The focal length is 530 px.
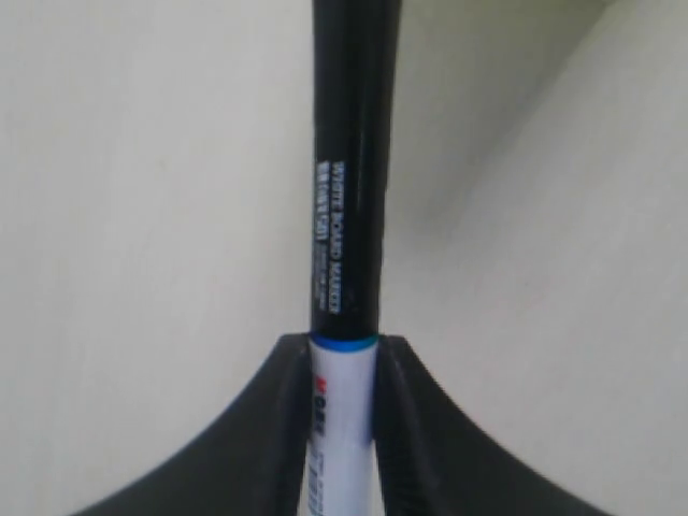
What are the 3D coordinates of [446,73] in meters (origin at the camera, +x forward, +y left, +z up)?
(0.148, -0.029, 0.045)

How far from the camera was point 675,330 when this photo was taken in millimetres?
137

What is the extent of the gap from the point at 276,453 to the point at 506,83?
4.41 inches

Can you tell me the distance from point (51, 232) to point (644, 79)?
22.3 cm

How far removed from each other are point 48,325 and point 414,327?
6.72 inches

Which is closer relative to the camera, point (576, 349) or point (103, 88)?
point (576, 349)

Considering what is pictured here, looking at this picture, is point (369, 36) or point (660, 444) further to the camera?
point (660, 444)

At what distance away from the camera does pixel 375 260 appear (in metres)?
0.097

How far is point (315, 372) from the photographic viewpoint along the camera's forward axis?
0.103 meters

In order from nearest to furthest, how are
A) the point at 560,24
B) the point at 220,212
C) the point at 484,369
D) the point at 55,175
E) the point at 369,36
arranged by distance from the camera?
the point at 369,36, the point at 560,24, the point at 484,369, the point at 220,212, the point at 55,175

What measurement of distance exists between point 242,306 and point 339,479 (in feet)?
0.316

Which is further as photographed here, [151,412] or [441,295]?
[151,412]

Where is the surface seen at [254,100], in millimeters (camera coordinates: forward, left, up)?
(174, 29, 44)

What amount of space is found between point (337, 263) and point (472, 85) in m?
0.078

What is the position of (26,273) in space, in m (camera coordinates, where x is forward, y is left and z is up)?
(0.239, 0.141, -0.018)

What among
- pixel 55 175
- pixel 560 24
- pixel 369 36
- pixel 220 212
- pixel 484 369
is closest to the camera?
pixel 369 36

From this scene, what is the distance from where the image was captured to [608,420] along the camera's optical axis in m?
0.148

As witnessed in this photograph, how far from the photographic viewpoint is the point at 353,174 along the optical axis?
0.293 feet

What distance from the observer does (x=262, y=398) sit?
87 mm

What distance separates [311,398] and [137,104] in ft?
0.454

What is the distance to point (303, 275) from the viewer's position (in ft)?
0.589

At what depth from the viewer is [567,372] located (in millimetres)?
150

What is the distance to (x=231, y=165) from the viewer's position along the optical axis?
0.183 m
